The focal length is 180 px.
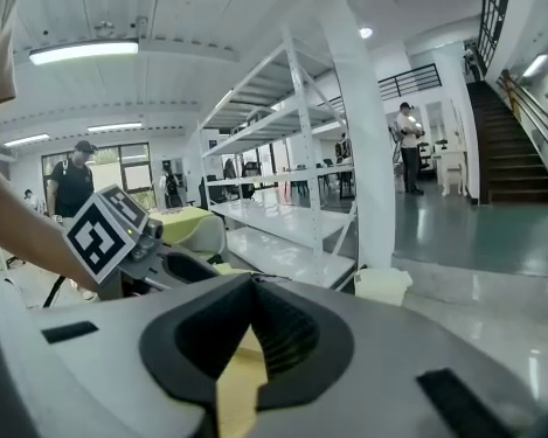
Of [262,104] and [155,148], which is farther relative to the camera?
[155,148]

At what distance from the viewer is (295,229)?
1.370m

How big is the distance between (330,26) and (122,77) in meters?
3.001

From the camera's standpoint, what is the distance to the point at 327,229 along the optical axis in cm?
129.2

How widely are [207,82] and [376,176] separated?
10.516ft

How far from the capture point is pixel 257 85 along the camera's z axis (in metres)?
1.273

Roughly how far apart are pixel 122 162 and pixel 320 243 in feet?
18.373

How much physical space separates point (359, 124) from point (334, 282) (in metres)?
1.189

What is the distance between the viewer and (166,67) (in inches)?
67.36

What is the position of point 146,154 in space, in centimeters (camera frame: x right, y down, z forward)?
(-375.8, -177.9, 414.6)

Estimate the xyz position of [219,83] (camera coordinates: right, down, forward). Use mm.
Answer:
(-977, -2488, 2540)

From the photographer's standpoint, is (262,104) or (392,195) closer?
(392,195)

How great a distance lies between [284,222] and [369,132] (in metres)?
0.971

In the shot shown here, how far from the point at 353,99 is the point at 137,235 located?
1.427 m

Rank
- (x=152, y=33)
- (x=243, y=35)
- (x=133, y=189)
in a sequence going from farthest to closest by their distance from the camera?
(x=133, y=189), (x=243, y=35), (x=152, y=33)

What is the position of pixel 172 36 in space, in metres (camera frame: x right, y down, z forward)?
(-1.170, -2.130, 1.171)

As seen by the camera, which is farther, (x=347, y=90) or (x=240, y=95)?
(x=240, y=95)

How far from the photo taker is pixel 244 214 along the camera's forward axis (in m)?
1.977

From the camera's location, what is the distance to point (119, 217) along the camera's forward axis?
5.22 inches

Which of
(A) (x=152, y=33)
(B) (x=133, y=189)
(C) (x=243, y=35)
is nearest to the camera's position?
(A) (x=152, y=33)

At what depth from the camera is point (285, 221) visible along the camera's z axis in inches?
62.70

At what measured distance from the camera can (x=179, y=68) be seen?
6.037 ft

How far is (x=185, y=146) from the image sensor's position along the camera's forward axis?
4.609 m
